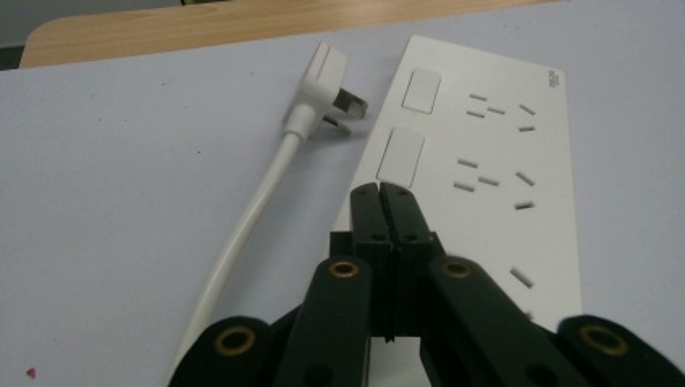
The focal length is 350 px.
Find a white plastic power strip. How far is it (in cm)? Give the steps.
Pixel: (467, 145)
Endpoints: (376, 125), (574, 208)
Apparent size = √((574 − 376)² + (208 − 125)²) = 215 px
True size ≈ 8.5 cm
Depth = focal length × true size / apparent size = 350 × 8.5 / 215 = 13.8 cm
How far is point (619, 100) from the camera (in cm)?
21.3
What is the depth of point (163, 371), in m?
0.116
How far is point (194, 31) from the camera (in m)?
0.266
